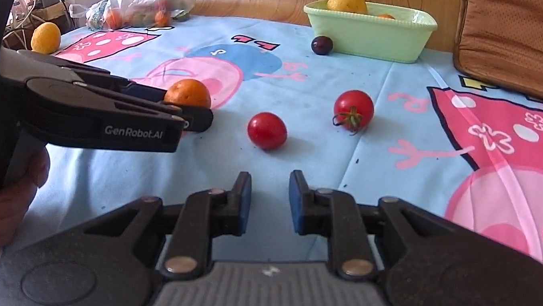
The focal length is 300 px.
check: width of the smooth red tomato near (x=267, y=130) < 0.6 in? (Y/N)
N
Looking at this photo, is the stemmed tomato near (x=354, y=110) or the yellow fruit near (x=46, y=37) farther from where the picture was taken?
the yellow fruit
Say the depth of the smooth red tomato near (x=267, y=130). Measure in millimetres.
Estimated at 185 mm.
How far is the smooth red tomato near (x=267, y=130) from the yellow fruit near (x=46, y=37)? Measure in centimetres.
The distance is about 49.0 cm.
